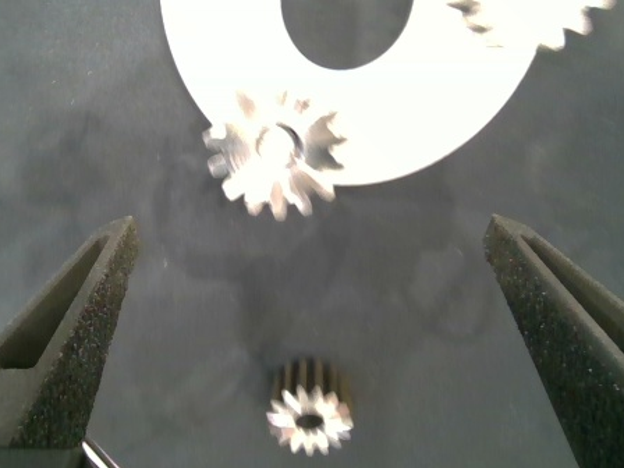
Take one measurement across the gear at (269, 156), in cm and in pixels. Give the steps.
Real size ≈ 4.4 cm
Endpoints: (212, 156), (332, 156)
Size in pixels = 332 - 212 = 120 px
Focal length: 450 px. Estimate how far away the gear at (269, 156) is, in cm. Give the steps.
Depth = focal length × real size / size in pixels = 450 × 4.4 / 120 = 16.5 cm
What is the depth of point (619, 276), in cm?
20.2
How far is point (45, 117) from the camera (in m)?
0.198
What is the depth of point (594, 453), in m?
0.081
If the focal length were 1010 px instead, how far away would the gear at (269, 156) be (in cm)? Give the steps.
Depth = focal length × real size / size in pixels = 1010 × 4.4 / 120 = 37.0 cm
